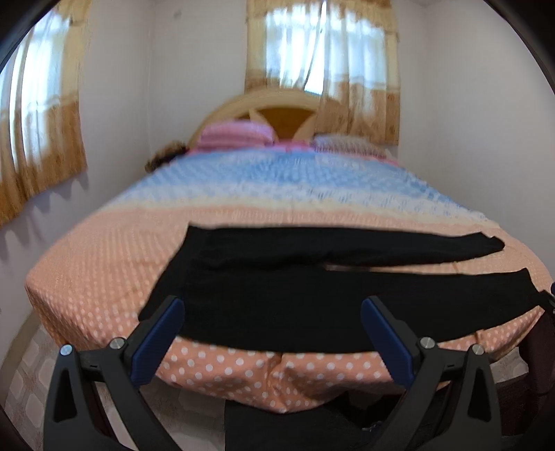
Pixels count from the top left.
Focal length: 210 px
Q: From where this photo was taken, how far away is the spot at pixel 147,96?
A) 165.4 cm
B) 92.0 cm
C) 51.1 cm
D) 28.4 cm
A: A)
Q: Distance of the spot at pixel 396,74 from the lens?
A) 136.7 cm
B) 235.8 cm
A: A)
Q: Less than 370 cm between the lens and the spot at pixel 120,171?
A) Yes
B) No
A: A)
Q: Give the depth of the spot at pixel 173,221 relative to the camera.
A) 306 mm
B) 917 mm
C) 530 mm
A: C)
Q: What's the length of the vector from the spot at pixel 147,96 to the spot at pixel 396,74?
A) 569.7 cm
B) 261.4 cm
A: B)
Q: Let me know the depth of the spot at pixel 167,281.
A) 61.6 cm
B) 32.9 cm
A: B)
